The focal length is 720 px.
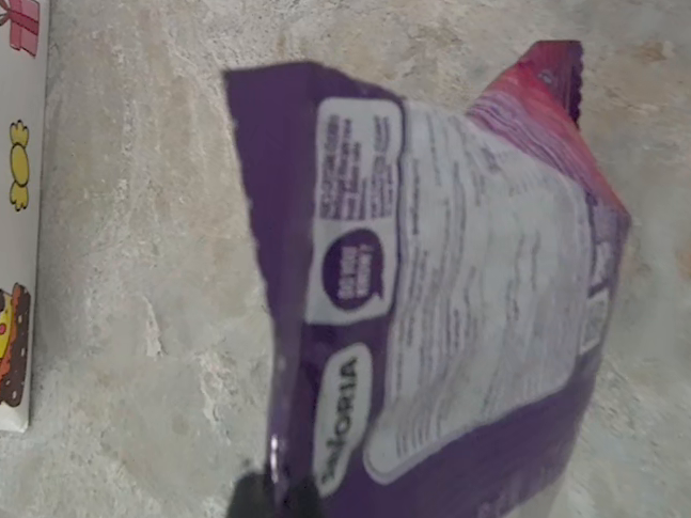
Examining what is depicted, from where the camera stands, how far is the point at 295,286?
0.081m

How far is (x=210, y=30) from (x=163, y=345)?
0.434 ft

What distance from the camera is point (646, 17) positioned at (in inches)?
9.43

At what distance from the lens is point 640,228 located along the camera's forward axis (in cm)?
24.0

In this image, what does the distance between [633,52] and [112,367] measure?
244mm

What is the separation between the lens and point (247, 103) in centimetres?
7.7

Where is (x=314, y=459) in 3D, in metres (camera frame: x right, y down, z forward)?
(-0.004, 0.021, 0.091)

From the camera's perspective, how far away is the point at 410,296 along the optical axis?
0.320 feet

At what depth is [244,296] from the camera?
0.300 meters

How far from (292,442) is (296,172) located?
29mm

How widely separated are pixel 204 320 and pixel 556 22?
17.8 centimetres

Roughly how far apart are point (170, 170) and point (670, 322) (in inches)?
8.04

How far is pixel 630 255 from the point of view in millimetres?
242

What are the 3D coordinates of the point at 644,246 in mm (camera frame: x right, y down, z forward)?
(93, -6, 240)

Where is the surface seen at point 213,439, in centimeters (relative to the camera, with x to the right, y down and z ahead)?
(-5.5, 6.5, 30.3)

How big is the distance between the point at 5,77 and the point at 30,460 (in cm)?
16.7

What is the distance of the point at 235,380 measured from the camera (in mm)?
300

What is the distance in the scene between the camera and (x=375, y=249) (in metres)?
0.089
